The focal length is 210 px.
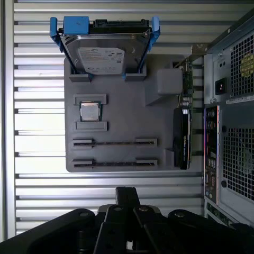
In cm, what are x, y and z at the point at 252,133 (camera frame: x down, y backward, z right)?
(0.8, -26.0, 15.0)

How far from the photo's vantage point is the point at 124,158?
0.371m

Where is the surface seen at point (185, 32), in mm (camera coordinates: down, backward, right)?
(-173, -388, 107)

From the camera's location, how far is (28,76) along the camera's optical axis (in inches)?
14.39

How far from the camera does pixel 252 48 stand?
28.1cm

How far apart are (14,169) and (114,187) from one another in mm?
184

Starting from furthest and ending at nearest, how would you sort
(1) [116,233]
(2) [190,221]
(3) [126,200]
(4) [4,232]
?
(4) [4,232] > (3) [126,200] > (2) [190,221] > (1) [116,233]

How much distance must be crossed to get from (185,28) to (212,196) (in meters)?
0.297

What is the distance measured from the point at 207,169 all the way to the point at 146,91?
17.2cm

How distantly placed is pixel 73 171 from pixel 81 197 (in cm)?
5.1

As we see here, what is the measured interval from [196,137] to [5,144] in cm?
35.0

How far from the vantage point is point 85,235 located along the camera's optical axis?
101mm

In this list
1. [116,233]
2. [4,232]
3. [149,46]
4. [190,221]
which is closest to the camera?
[116,233]

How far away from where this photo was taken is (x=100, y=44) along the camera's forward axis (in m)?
0.241

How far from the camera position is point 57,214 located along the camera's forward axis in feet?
1.212

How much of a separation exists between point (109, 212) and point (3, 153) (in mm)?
332

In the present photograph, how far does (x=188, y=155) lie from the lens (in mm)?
309

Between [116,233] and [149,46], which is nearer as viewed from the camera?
[116,233]

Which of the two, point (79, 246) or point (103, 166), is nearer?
point (79, 246)

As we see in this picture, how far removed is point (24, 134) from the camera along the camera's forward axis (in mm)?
365

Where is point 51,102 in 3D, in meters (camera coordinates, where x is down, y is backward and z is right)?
(-0.044, -0.368, -0.136)

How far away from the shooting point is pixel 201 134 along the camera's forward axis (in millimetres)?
393

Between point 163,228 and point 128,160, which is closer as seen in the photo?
point 163,228
